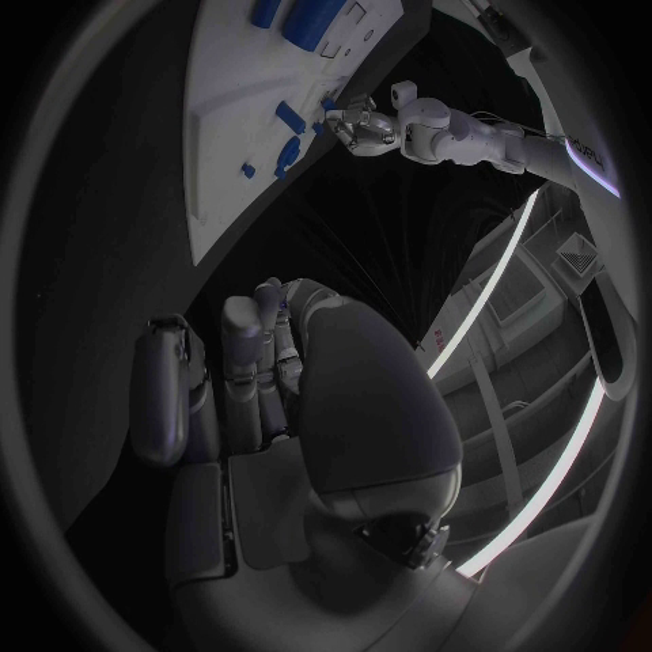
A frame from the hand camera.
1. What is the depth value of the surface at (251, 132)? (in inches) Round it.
6 inches.
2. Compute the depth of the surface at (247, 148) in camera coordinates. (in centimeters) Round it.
16 centimeters.
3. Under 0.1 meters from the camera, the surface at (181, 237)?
No.
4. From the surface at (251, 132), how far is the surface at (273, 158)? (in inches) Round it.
6 inches.
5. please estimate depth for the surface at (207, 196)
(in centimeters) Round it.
15 centimeters.
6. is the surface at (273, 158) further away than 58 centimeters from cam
No.
